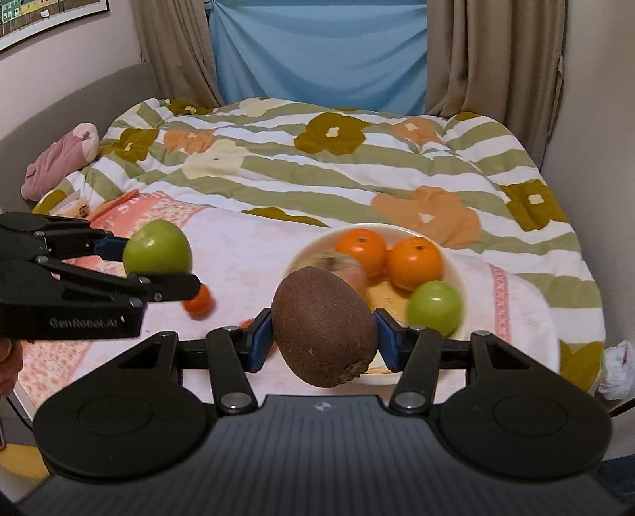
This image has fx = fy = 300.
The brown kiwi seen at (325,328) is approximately 1.7 inches in width.
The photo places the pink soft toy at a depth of 31.2 inches.
